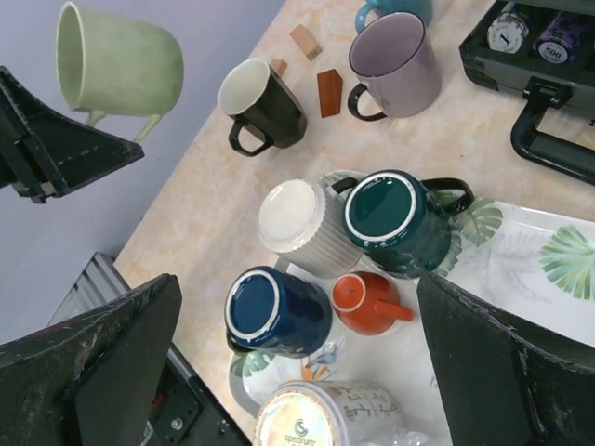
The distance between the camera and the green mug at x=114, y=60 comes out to 33 cm.
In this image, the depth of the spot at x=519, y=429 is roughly 8 cm.
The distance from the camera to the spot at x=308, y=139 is 57 cm.
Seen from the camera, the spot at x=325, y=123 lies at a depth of 57 cm.
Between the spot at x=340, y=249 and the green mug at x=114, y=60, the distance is 27 cm.
